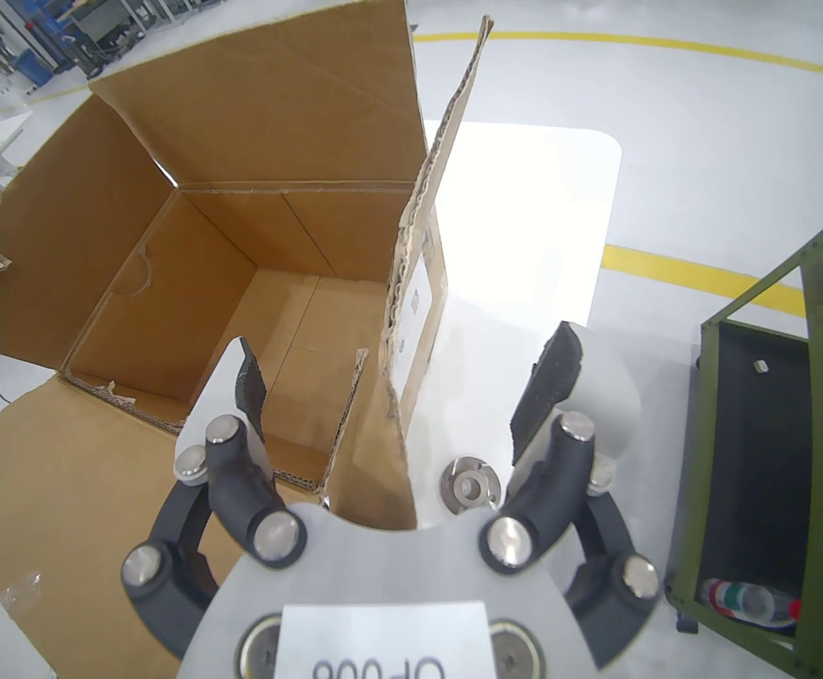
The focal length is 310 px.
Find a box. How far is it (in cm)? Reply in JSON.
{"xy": [287, 133], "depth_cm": 24.9}
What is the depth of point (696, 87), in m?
1.270
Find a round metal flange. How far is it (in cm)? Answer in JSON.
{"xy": [470, 484], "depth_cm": 29.7}
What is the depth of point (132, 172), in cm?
30.9
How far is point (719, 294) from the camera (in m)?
0.886
